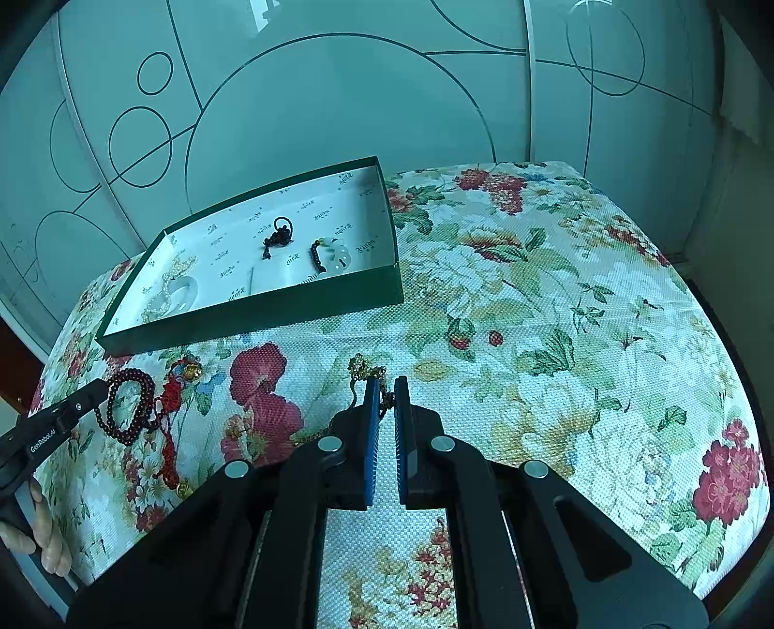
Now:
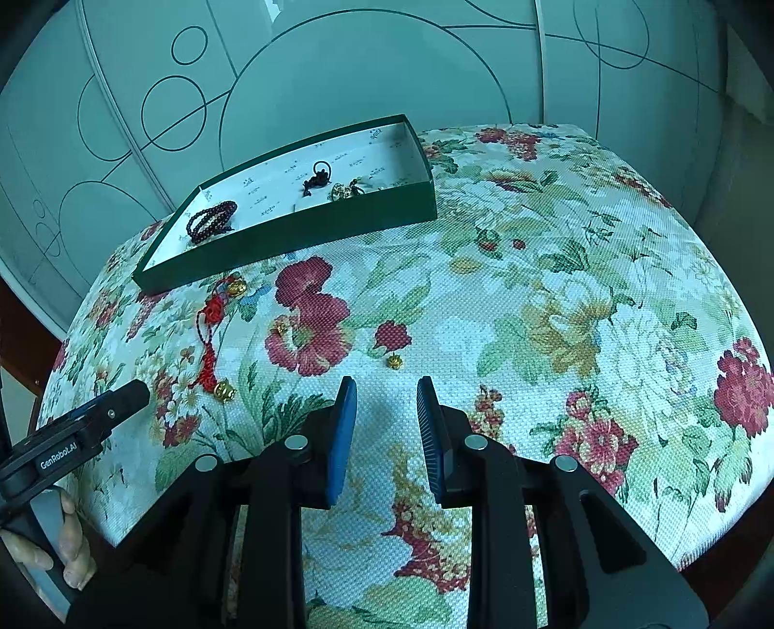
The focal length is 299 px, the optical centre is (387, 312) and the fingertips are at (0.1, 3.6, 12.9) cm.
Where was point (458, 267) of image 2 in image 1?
[423, 372]
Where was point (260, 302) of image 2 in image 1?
[215, 393]
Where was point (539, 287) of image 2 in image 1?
[514, 397]
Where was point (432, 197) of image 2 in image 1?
[397, 280]
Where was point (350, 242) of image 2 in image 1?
[306, 328]
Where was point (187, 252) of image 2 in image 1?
[143, 325]
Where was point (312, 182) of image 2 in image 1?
[273, 240]
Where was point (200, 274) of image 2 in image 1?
[159, 344]
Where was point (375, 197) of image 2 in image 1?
[332, 284]
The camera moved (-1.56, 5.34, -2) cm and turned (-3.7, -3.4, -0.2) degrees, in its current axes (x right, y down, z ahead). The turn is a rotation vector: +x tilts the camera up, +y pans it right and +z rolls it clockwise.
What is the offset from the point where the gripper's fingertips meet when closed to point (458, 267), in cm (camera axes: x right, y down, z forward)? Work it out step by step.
Same point in image 1: (423, 372)
Lens distortion: small
Corrected for the turn = (423, 372) rotated by (3.7, 3.4, 0.2) degrees = (440, 353)
Shift in y = 353 − 267 = 86 px
Pixels from centre = 353 − 312 = 41 px
Depth = (focal length × move down − pixels from centre × move ahead) / shift = (299 × 5.34 − 41 × (-2)) / 86 = (1596.66 − (-82)) / 86 = 1678.66 / 86 = 19.5 cm
Right of the camera ≈ 4.8 cm
Down from the camera ≈ -3.0 cm
From the fingertips = (right, down, depth) − fingertips = (4.8, -3.0, 19.5) − (0.1, 3.6, 12.9) = (4.7, -6.6, 6.6) cm
Between the fingers? no
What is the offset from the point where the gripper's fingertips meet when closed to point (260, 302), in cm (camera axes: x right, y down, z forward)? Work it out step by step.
Same point in image 1: (215, 393)
Lens distortion: too large to triangulate
Depth ≈ 21.2 cm
Right of the camera ≈ -9.6 cm
Down from the camera ≈ -0.8 cm
From the fingertips = (right, down, depth) − fingertips = (-9.6, -0.8, 21.2) − (0.1, 3.6, 12.9) = (-9.7, -4.4, 8.3) cm
Between the fingers? no
